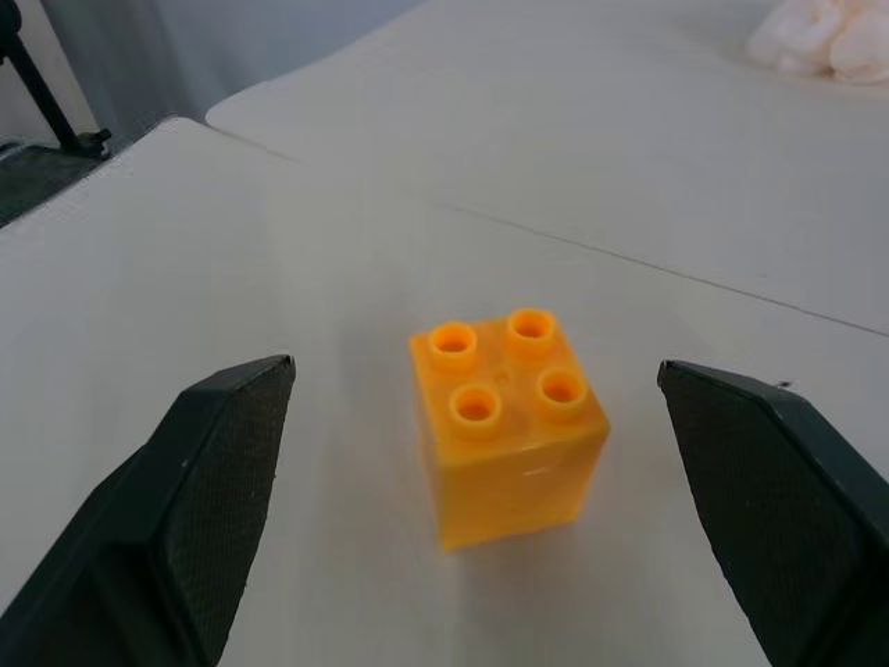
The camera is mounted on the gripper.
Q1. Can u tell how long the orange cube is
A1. Approx. 48 mm.

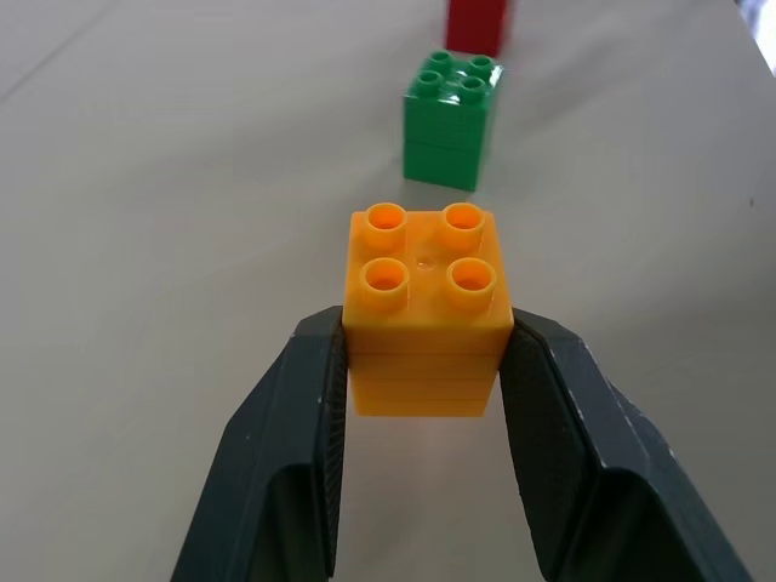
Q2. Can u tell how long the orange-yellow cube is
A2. Approx. 46 mm.

